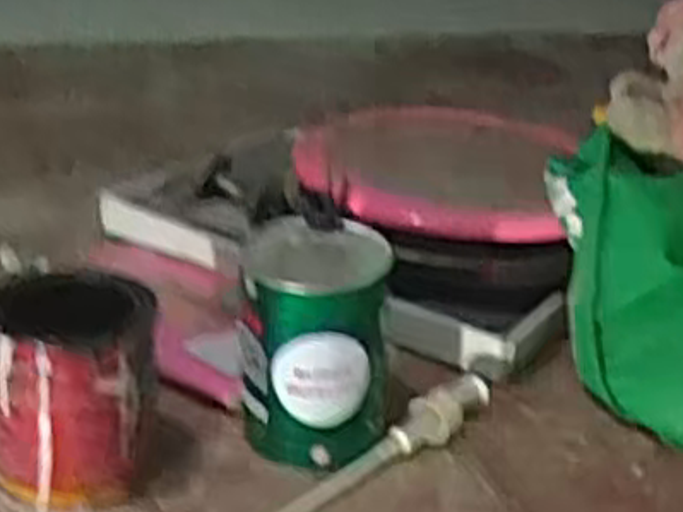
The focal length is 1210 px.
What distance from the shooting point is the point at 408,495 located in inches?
30.73

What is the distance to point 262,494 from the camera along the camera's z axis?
79.0 cm

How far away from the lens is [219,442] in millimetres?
813

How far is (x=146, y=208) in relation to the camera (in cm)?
105.3

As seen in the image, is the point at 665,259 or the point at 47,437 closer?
the point at 47,437

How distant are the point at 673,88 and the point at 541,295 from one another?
18.9cm

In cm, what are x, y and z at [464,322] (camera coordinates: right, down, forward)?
(9.1, 4.9, 89.7)

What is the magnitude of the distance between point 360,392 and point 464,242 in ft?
0.663

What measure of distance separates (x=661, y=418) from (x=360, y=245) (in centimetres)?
26.4

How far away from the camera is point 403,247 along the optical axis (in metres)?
0.927

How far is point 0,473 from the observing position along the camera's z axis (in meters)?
0.747

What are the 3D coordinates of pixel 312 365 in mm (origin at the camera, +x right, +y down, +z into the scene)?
(-18, 69, 763)

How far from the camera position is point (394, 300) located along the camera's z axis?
0.918m

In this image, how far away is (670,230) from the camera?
0.882 meters

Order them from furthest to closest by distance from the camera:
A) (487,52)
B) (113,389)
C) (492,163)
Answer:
(487,52)
(492,163)
(113,389)

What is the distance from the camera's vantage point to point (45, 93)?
1.498m

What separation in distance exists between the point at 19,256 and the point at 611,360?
0.499 metres

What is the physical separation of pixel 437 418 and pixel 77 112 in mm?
779

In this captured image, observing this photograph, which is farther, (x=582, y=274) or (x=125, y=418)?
(x=582, y=274)

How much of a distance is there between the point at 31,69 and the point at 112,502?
2.885ft

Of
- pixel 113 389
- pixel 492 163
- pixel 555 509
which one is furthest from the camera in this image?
pixel 492 163

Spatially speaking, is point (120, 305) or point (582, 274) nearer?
point (120, 305)

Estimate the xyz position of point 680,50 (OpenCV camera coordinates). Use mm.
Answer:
(263, -159, 944)
